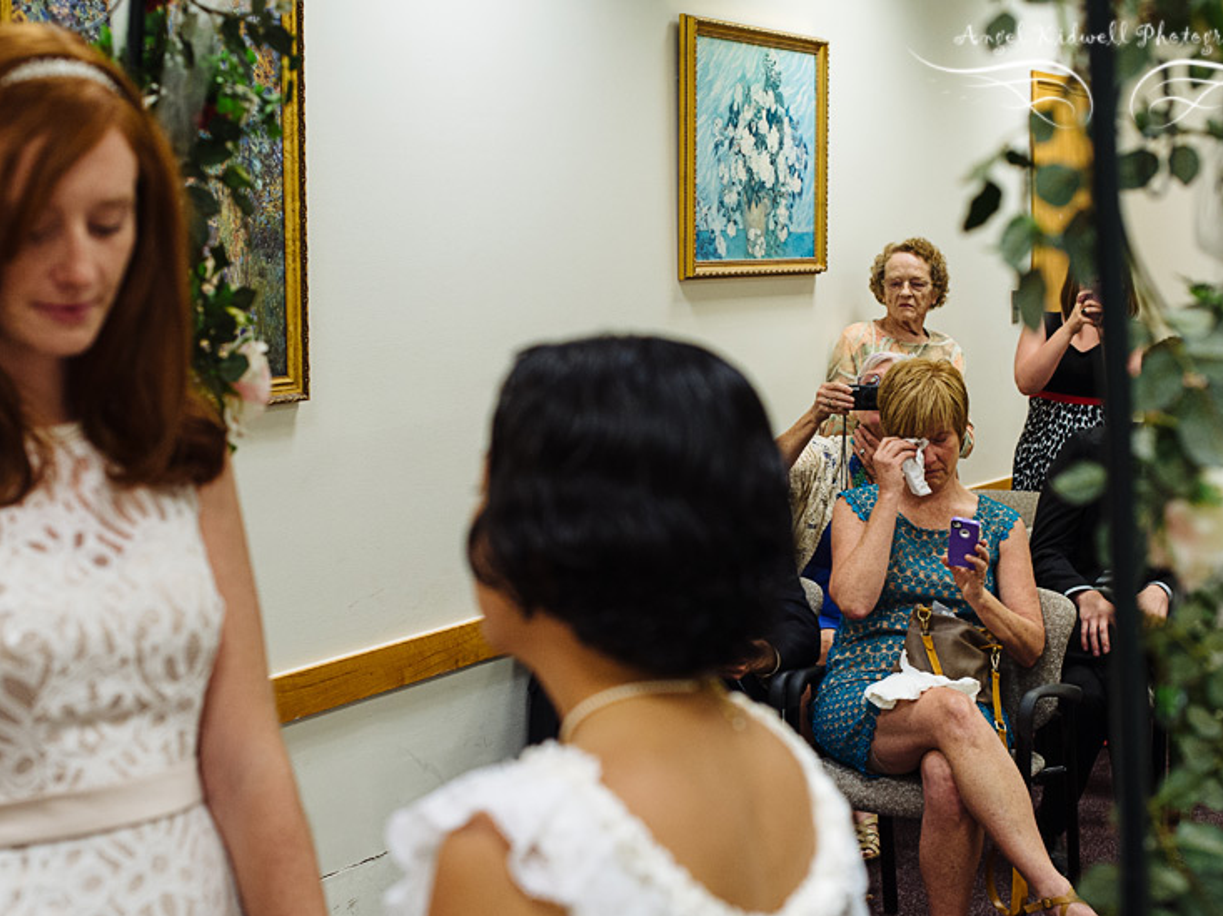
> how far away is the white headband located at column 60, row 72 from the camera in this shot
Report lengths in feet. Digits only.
6.4
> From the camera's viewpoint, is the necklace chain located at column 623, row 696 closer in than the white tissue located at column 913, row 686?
yes
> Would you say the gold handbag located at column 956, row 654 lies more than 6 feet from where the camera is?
yes
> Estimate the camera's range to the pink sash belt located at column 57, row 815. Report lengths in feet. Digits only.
6.5
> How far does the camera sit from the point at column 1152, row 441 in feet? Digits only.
6.1
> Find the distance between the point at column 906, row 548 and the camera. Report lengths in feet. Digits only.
12.1
